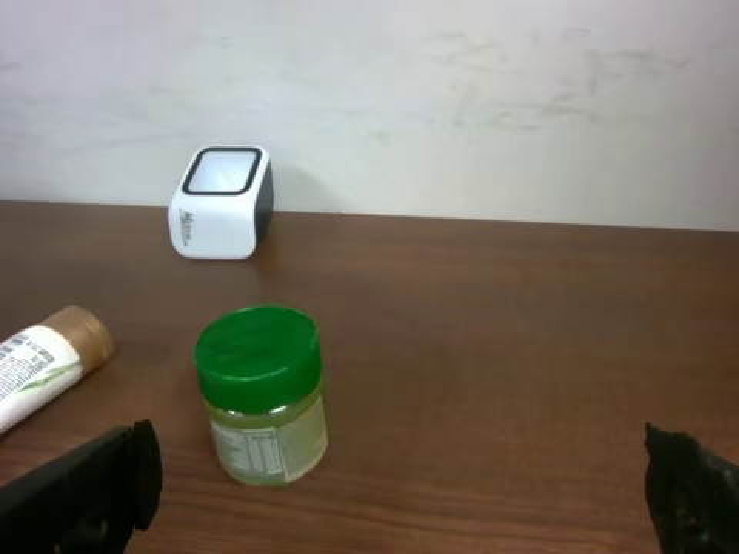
pixel (672, 119) or pixel (733, 391) farther away	Pixel (672, 119)
direct distance pixel (585, 113)–pixel (76, 270)	57 cm
range to pixel (732, 140)	53 cm
